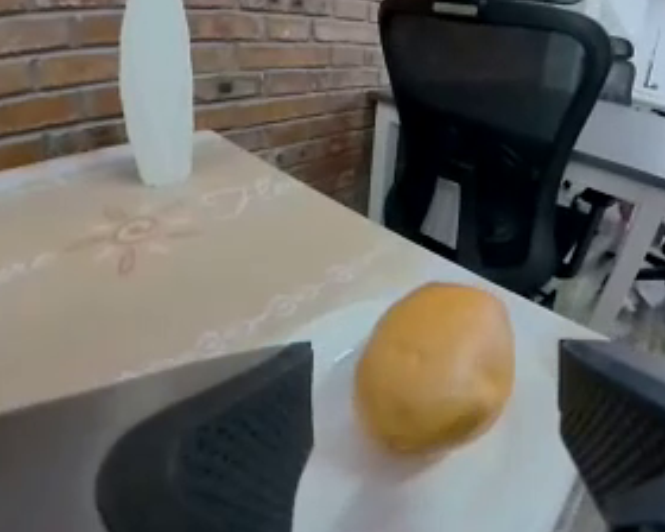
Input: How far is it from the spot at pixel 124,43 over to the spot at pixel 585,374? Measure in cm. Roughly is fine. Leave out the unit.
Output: 42
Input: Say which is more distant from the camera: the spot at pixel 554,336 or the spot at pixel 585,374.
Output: spot at pixel 554,336
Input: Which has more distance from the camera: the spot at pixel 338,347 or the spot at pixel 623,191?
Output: spot at pixel 623,191
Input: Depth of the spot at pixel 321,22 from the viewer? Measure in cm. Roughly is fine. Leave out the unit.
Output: 73
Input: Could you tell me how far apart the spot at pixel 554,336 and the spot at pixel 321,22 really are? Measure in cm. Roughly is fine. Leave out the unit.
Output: 83
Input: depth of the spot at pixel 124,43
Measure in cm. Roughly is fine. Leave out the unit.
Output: 30
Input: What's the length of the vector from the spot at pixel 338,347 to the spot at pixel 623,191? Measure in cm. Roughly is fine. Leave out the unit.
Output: 67
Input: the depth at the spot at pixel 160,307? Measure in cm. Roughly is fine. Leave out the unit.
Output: 25
